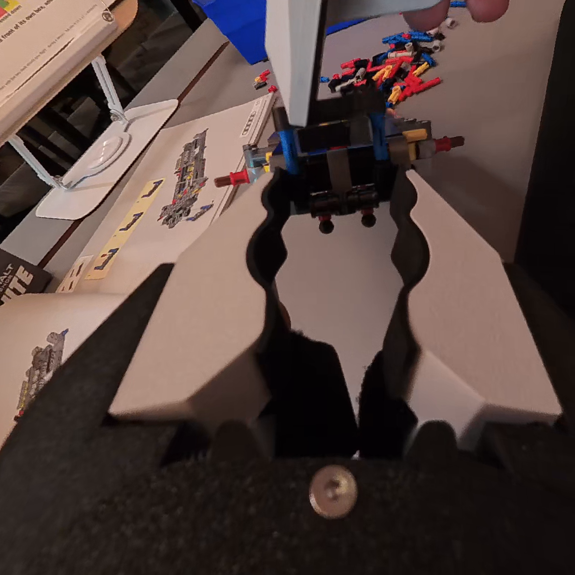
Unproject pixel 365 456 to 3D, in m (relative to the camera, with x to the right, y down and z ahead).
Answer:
(0.039, 0.076, 0.195)

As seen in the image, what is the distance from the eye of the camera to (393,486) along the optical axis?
54 millimetres

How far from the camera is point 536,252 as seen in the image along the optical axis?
17.1 cm

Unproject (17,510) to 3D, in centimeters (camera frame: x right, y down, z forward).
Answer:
(-3.4, 2.8, 6.3)

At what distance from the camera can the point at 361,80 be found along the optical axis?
34.1 centimetres

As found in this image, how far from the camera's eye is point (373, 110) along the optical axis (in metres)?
0.117

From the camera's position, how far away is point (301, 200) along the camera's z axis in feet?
0.434

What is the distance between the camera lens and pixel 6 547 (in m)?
0.060

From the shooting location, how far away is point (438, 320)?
78 millimetres

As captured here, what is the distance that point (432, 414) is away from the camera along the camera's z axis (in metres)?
0.072

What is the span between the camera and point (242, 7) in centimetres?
42.9

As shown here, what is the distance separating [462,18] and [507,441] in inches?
15.80

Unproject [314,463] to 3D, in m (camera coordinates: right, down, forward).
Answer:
(0.004, 0.023, 0.057)
